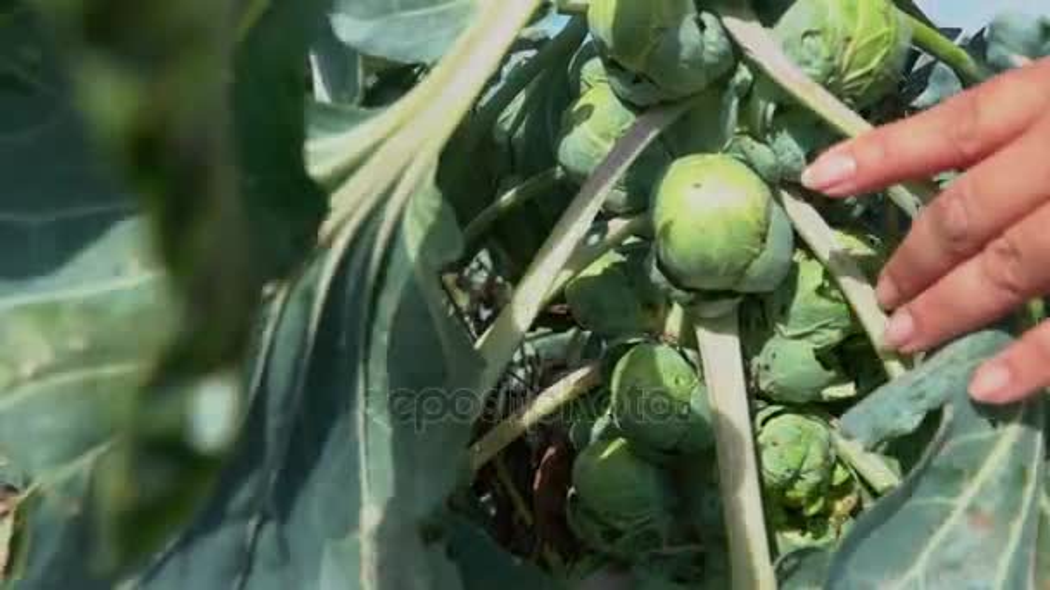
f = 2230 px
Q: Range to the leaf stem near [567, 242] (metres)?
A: ~0.581 m
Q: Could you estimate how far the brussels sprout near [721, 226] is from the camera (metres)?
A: ~0.566 m
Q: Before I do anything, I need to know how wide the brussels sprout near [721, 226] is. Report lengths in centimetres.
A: ~4.1 cm
